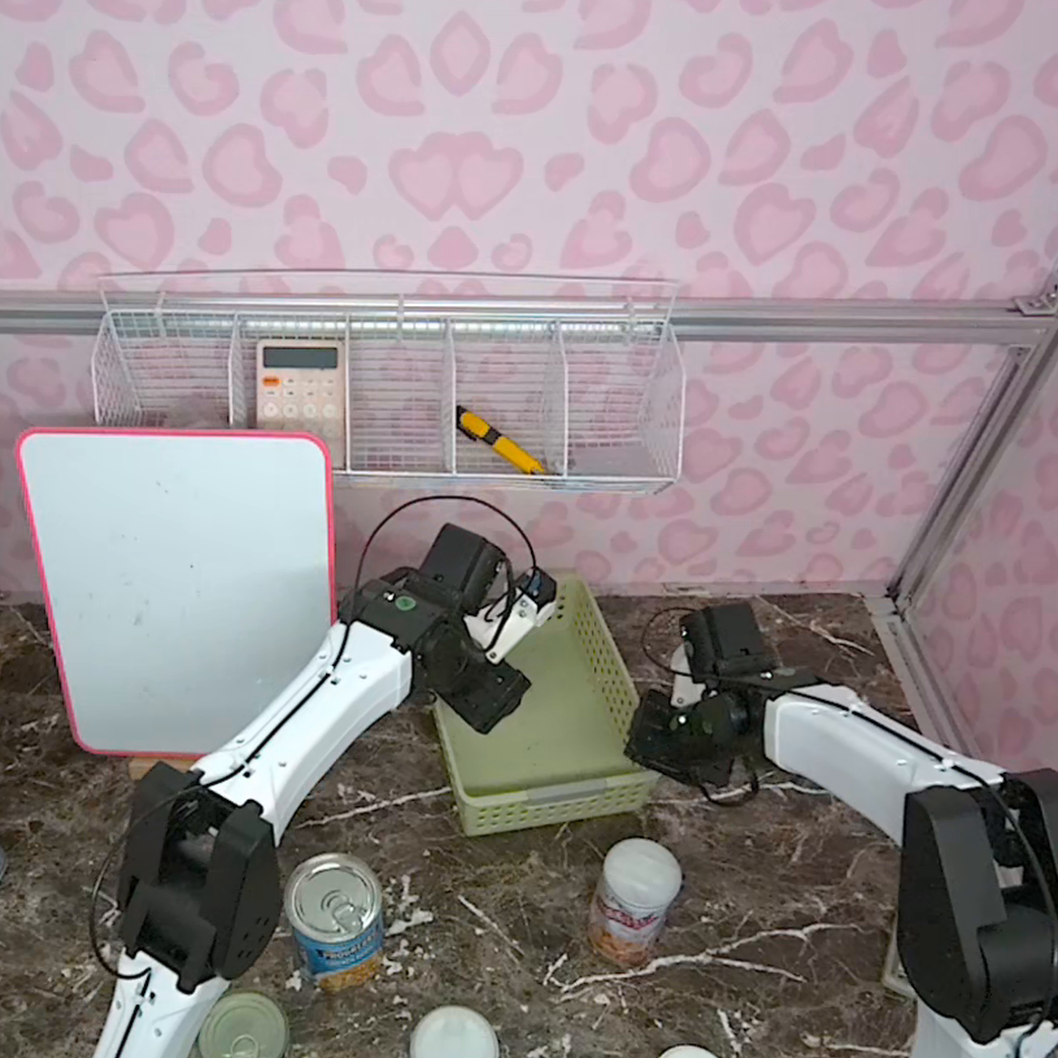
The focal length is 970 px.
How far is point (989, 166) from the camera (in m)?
0.884
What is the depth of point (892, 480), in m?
1.150
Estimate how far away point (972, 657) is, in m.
1.159
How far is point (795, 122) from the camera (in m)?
0.859
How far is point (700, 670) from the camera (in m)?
0.838
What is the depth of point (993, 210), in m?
0.914
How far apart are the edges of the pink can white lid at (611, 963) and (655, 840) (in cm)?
13.2
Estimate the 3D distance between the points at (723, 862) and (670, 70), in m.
0.733
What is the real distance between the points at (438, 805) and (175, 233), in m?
0.628
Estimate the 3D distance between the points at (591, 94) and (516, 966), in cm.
78.7
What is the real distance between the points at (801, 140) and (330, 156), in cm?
42.4
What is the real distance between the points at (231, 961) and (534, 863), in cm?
45.3
